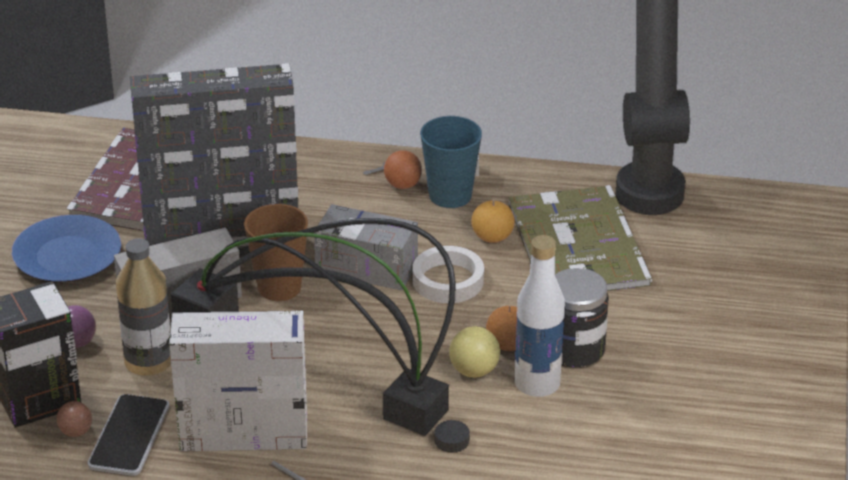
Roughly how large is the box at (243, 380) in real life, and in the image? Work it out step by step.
True span ≈ 16.3 cm
Edge pixels: (173, 382), (305, 379)
Apparent span = √((305 - 173)² + (382 - 379)²) = 132 px
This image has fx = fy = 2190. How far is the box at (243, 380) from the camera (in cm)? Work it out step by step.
Distance from the camera = focal length × true span / apparent span = 2190 × 16.3 / 132 = 270.4 cm
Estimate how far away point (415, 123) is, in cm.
490.3
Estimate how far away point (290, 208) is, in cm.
301.6
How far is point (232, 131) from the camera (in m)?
2.98
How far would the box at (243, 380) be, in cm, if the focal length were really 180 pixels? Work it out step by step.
Distance from the camera = focal length × true span / apparent span = 180 × 16.3 / 132 = 22.2 cm
